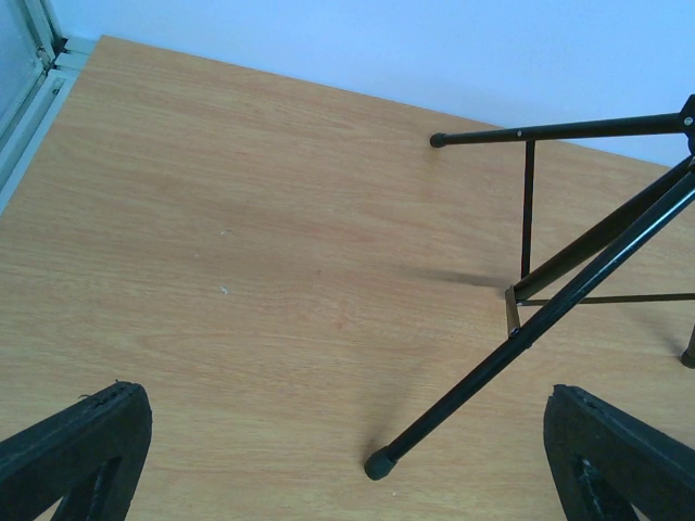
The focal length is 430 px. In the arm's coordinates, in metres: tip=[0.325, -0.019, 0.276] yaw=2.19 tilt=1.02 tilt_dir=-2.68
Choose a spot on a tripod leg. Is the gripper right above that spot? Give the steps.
Tripod leg: pixel (382, 461)
Where the gripper would land: (254, 480)
Gap right in the image ≈ 0.094 m
Gap up in the image ≈ 0.015 m
Image right, in the arm's axes = (cos(yaw), sin(yaw)) = (cos(2.19), sin(2.19)) = (-0.580, 0.814)
Image up, in the arm's axes = (-sin(yaw), cos(yaw)) = (-0.814, -0.580)
Move = gap right · image right + gap up · image up = 0.094 · (-0.580, 0.814) + 0.015 · (-0.814, -0.580) = (-0.067, 0.068) m
Target = tip + move = (0.325, -0.019) + (-0.067, 0.068) = (0.258, 0.049) m
Length of the move = √((-0.067)² + 0.068²) = 0.095 m
Lined up (within 0.02 m)? 0.095 ≥ 0.02, so no
